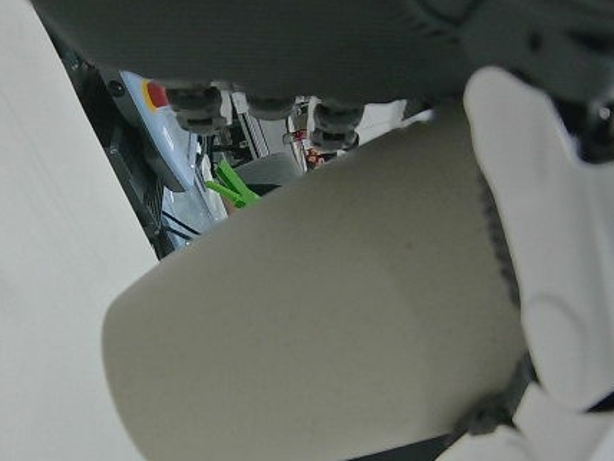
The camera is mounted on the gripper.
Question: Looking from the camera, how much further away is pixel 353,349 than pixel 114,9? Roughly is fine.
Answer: Pixel 353,349 sits 43 mm further back.

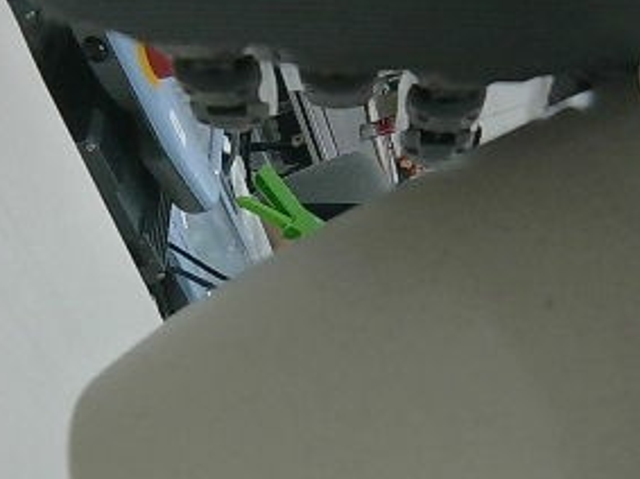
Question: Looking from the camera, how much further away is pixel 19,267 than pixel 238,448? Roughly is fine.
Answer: Pixel 19,267 sits 328 mm further back.

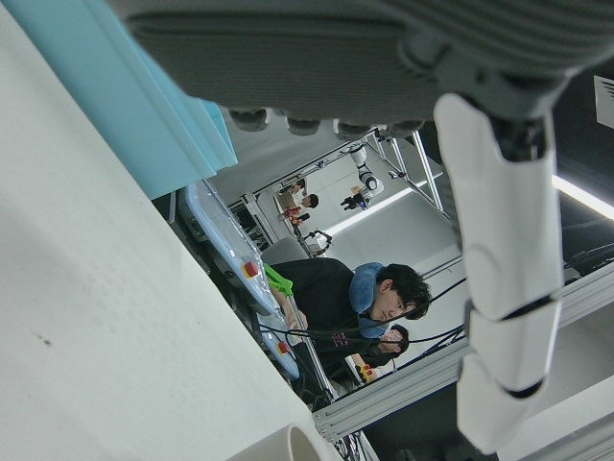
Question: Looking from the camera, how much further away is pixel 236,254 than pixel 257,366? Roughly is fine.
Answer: Pixel 236,254 sits 164 mm further back.

